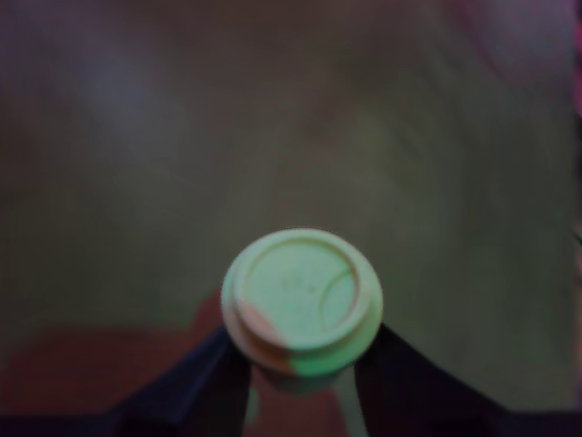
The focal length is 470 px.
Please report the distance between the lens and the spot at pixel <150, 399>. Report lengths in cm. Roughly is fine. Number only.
8
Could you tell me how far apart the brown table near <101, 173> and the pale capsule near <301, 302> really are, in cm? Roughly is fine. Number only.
19
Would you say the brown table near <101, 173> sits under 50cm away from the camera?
yes
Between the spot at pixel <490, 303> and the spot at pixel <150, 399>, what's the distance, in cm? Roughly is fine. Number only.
19
